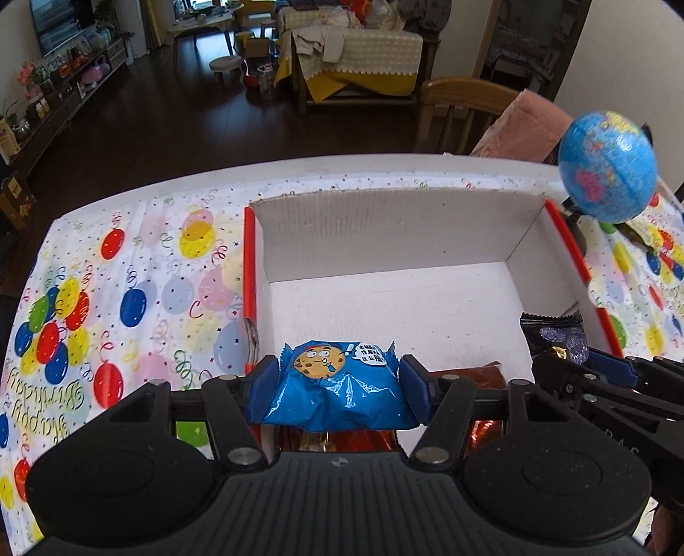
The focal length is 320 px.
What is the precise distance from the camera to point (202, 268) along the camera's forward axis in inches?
12.62

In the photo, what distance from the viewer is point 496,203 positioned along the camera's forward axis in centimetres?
26.3

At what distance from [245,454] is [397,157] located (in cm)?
44.5

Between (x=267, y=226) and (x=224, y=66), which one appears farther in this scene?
(x=224, y=66)

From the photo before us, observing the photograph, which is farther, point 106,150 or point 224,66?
point 224,66

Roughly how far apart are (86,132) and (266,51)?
5.432 ft

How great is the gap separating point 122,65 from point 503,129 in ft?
14.069

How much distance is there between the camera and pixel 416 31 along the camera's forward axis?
4.432ft

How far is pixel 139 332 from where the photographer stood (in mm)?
278

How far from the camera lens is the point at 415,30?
4.425ft

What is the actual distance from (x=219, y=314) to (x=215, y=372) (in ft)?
0.192

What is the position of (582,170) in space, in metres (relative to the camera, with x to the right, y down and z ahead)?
(0.265, -0.125, 0.256)

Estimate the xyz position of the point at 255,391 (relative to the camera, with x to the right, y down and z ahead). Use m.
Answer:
(-0.029, 0.037, 0.106)

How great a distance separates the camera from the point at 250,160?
1.557 meters

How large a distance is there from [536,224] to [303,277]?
0.246 meters

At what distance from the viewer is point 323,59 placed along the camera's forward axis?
1.366 metres

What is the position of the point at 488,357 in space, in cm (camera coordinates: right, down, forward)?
(14.8, 7.2, 28.5)

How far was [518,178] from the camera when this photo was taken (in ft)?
1.429

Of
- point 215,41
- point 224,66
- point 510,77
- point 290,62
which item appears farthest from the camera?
point 215,41

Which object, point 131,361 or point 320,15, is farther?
point 320,15

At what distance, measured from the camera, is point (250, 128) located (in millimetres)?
1729

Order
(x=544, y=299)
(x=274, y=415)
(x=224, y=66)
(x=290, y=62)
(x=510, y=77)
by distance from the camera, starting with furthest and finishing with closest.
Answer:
1. (x=510, y=77)
2. (x=224, y=66)
3. (x=290, y=62)
4. (x=544, y=299)
5. (x=274, y=415)

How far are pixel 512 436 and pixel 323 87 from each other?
1921 mm
